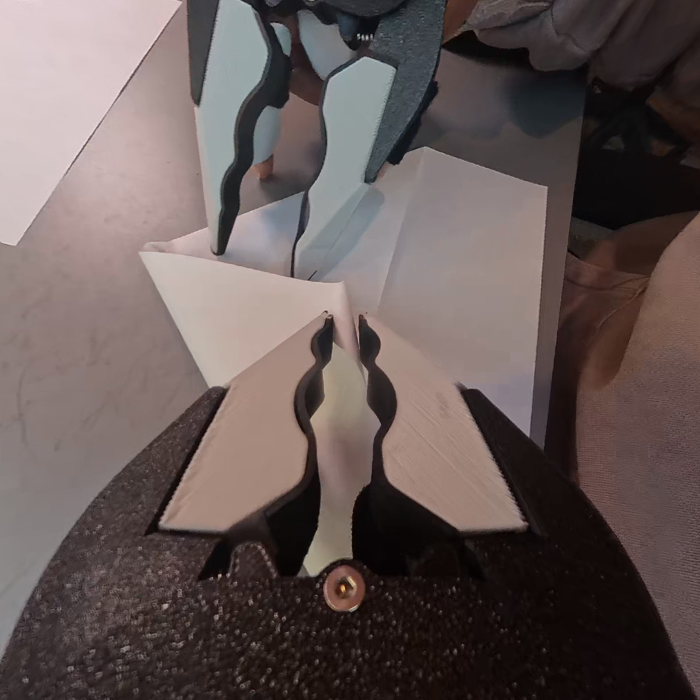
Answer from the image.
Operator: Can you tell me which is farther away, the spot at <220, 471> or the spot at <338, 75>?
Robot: the spot at <338, 75>
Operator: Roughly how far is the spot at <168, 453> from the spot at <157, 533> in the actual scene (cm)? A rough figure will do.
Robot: approx. 2 cm
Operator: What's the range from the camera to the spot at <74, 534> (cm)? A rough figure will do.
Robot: approx. 6 cm
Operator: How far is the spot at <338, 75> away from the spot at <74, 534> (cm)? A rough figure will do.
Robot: approx. 17 cm
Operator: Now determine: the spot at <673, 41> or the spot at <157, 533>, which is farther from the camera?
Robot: the spot at <673, 41>
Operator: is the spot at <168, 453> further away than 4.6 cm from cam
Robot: yes
